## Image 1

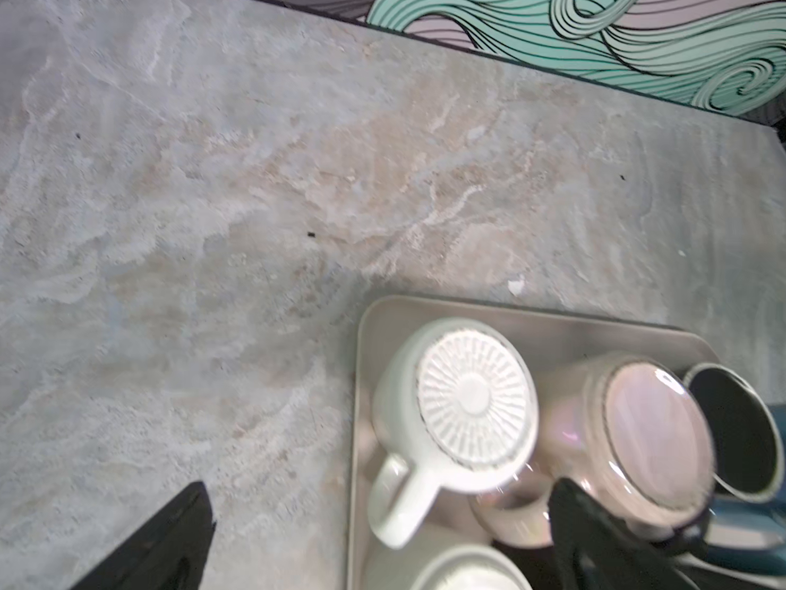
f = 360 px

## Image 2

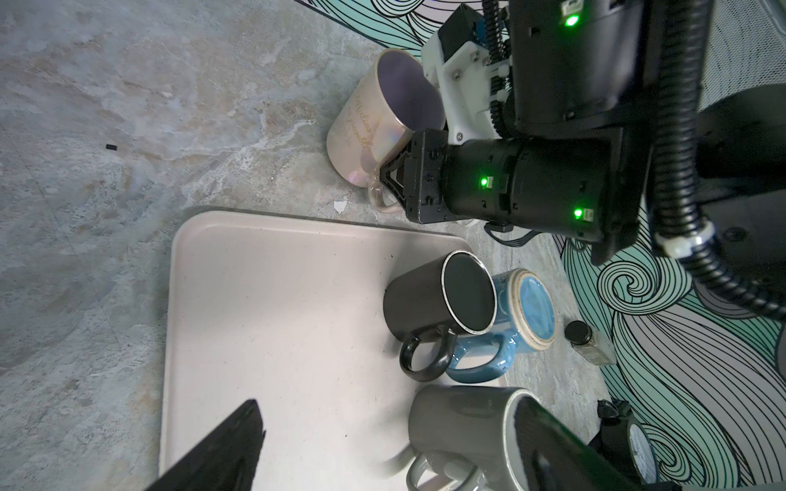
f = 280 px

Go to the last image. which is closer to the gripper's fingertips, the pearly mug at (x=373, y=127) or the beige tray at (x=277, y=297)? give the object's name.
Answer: The beige tray
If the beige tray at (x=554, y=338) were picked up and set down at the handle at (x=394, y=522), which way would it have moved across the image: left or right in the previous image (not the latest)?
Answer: Left
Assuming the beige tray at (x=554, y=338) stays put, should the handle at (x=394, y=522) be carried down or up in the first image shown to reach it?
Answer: Up
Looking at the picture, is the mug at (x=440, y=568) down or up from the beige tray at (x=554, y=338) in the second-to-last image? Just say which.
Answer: Down
